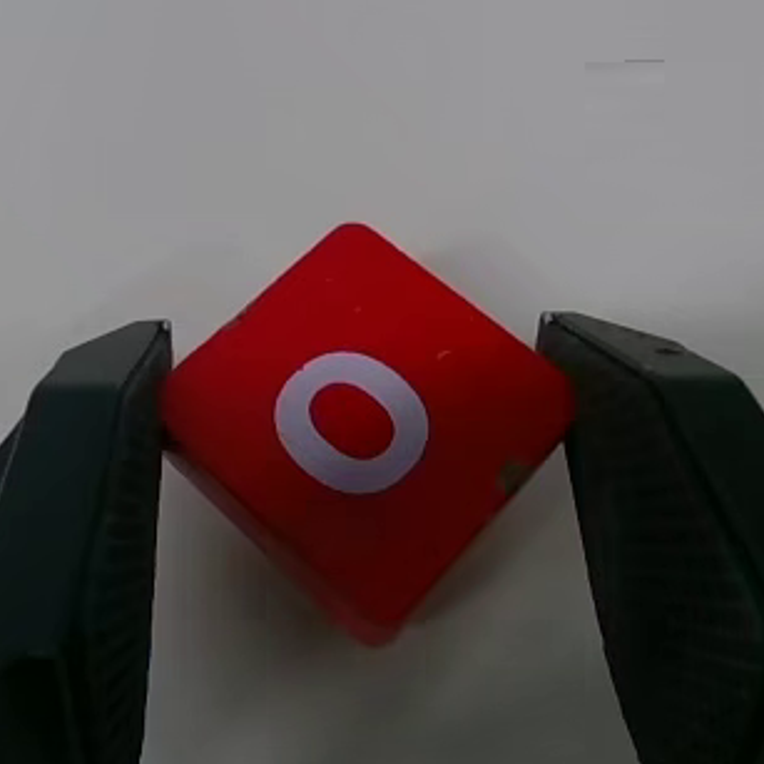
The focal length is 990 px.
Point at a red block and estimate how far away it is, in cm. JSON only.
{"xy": [362, 416], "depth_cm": 9.2}
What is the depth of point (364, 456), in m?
0.09
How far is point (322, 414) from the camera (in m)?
0.09
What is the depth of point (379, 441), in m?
0.09
